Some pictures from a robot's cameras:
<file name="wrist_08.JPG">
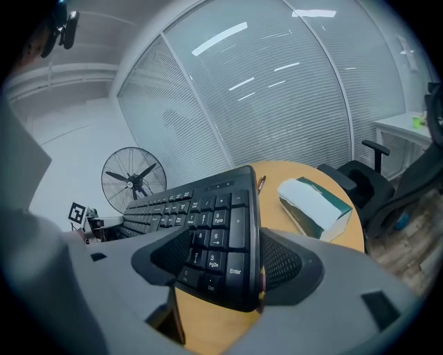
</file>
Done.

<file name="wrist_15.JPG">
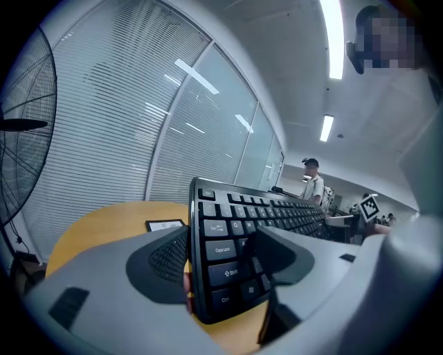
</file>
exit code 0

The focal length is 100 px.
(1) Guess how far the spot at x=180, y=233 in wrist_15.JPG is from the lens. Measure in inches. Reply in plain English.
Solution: Around 2.7 inches.
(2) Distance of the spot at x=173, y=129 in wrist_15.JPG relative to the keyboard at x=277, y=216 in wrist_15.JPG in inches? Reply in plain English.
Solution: My estimate is 33.2 inches.
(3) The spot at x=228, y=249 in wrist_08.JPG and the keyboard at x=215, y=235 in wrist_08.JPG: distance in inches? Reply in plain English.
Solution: They're about 0.6 inches apart.
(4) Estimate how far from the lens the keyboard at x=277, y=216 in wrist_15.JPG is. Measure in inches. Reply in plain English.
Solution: Estimated at 4.5 inches.
